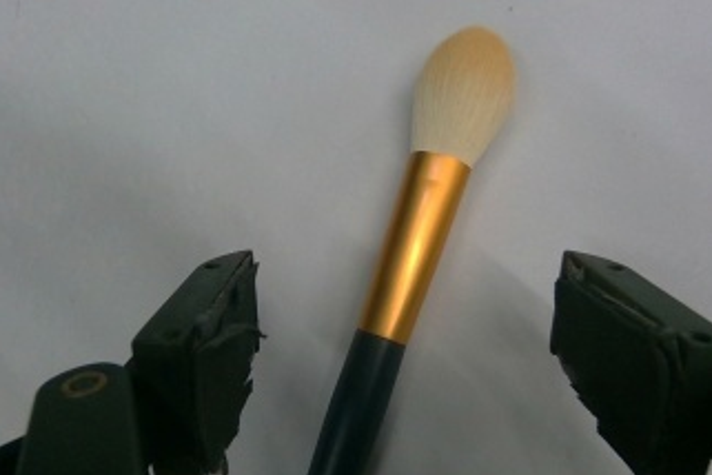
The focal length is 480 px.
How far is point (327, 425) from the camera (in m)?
0.111
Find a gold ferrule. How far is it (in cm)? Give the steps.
Location: (438, 172)
Opposite edges: (383, 335), (443, 156)
Size in the image = √((443 - 383)² + (335 - 156)²) = 189 px
Real size ≈ 4.5 cm
Depth = focal length · real size / size in the image = 480 · 4.5 / 189 = 11.4 cm
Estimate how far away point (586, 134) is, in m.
0.125
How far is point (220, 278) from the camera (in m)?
0.085
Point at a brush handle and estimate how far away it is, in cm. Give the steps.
Location: (375, 354)
Opposite edges: (321, 428), (374, 445)
Size in the image = √((374 - 321)² + (445 - 428)²) = 56 px
Real size ≈ 1.3 cm
Depth = focal length · real size / size in the image = 480 · 1.3 / 56 = 11.1 cm
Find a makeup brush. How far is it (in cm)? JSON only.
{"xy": [464, 92], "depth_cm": 11.7}
